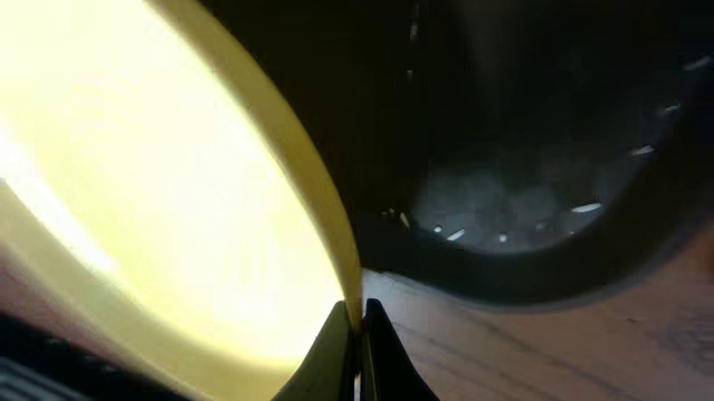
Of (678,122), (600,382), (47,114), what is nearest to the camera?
(678,122)

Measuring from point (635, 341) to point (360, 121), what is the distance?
0.130m

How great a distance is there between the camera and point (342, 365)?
66mm

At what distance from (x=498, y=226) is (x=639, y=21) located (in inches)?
2.76

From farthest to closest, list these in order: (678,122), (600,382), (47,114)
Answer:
(600,382), (47,114), (678,122)

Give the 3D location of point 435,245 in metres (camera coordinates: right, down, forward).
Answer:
(0.029, 0.017, 0.137)

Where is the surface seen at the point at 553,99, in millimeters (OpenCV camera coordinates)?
(59, -30, 109)

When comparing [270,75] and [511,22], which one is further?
[270,75]

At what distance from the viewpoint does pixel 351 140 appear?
0.129 metres

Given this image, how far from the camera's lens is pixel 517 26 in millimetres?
104

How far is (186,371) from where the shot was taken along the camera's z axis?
151 millimetres

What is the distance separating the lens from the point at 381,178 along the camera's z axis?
0.132m

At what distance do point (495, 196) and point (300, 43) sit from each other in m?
0.084

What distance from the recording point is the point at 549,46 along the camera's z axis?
104 mm

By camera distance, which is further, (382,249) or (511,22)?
(382,249)

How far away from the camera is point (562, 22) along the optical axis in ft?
0.331

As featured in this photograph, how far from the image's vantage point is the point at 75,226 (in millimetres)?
149

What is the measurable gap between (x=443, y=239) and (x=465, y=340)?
1.97 inches

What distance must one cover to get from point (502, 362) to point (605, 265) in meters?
0.060

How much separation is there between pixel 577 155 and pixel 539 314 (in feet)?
0.210

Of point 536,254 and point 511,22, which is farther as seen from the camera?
point 536,254

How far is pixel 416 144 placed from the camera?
0.124 meters

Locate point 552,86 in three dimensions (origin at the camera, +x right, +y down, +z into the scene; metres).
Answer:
(0.058, -0.034, 0.108)
